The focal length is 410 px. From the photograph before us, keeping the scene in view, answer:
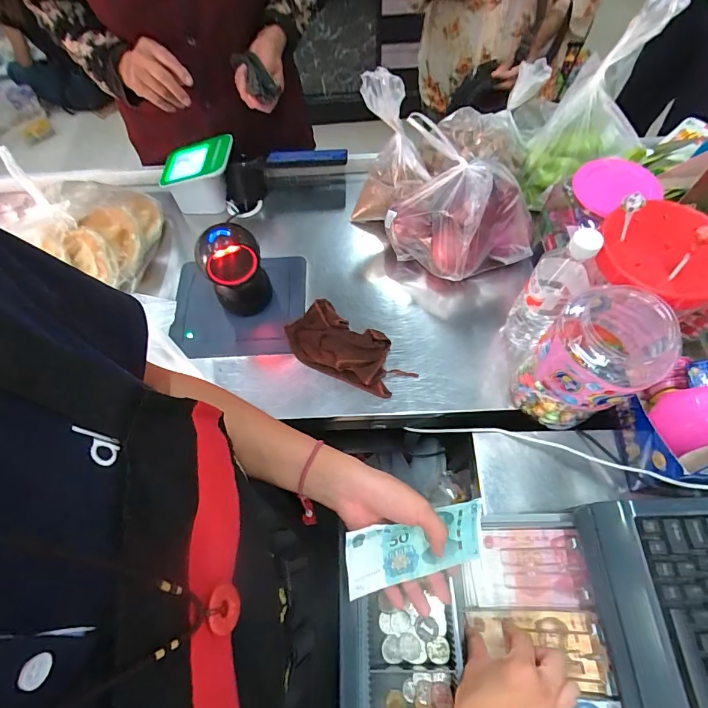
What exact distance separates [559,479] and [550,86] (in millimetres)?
1019

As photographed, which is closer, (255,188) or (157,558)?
(157,558)

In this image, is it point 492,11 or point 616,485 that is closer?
point 616,485

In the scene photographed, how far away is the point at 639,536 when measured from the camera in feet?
1.34

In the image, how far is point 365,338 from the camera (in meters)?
0.66

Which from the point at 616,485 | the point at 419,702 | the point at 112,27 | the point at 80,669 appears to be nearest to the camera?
the point at 80,669

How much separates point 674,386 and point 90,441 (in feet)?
2.02

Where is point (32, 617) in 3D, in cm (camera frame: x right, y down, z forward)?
(-12.2, 10.0, 15.4)

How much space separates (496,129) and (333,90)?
1.71 m

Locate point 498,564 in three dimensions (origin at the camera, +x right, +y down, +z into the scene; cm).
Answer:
(17.1, 24.9, 48.2)

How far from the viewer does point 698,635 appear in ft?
1.21

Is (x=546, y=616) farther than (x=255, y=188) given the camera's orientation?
No

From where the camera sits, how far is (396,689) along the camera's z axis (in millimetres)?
423

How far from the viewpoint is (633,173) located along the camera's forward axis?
0.59m

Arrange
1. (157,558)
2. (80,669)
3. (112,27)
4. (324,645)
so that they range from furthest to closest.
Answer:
(112,27), (324,645), (157,558), (80,669)

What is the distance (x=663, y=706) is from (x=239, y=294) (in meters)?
0.68

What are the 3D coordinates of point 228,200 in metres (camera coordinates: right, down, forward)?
(-0.247, -0.301, 0.798)

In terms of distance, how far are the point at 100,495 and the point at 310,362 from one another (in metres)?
0.46

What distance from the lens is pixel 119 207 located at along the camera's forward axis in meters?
0.70

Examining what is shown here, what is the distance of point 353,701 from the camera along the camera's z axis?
391mm

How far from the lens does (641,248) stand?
486mm

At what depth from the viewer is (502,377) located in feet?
2.09

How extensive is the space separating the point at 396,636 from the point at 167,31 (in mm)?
887
